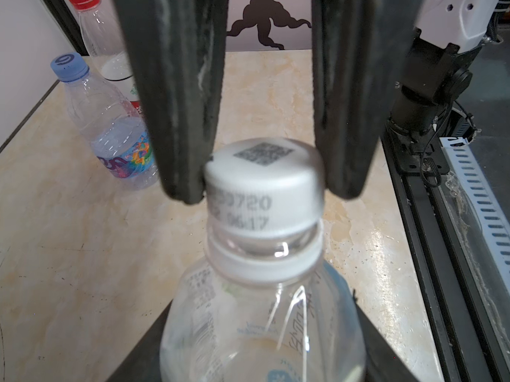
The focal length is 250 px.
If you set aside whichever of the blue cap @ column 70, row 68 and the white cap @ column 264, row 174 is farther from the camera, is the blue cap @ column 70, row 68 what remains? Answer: no
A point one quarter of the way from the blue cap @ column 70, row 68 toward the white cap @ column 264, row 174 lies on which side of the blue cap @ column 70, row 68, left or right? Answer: right
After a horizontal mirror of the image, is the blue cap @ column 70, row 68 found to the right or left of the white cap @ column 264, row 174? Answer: right
